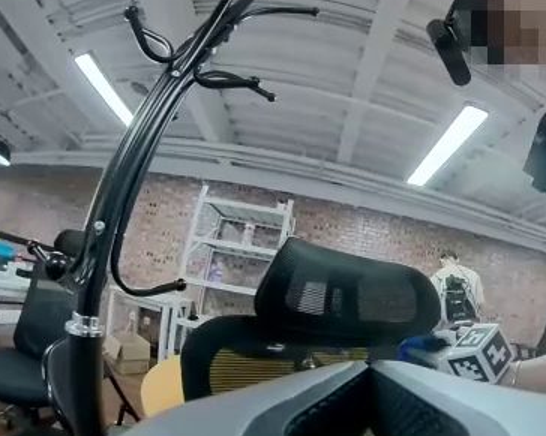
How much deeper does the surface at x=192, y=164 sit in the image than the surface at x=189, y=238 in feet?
3.4 ft
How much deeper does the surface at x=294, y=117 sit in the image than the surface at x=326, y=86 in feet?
1.9 ft
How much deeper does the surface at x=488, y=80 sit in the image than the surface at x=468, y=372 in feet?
3.4 ft
